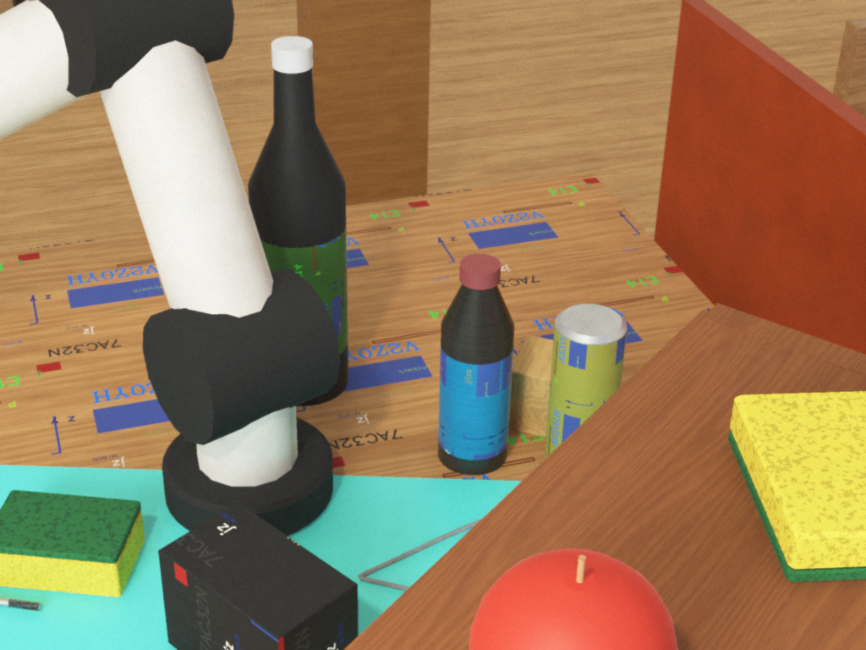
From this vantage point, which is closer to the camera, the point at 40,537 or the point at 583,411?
the point at 40,537

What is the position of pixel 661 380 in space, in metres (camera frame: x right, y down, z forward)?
(0.111, 0.027, 0.695)

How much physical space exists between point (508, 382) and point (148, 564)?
29.6 cm

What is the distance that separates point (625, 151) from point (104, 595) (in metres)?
2.435

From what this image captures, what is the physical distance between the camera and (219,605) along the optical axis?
882mm

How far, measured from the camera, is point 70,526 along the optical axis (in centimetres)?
99.6

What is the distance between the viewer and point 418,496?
1.090m

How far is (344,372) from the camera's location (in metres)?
1.199

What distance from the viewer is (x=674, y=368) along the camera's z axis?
704mm

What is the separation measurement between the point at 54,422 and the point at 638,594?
0.778 m

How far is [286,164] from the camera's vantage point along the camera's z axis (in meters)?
1.082

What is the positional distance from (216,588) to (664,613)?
455 millimetres

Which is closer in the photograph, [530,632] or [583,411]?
[530,632]

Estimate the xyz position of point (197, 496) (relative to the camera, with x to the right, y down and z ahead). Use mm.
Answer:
(-169, 123, 1030)

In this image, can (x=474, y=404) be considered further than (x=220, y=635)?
Yes

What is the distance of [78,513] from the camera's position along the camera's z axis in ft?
3.307

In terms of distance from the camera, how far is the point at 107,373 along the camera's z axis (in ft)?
4.006
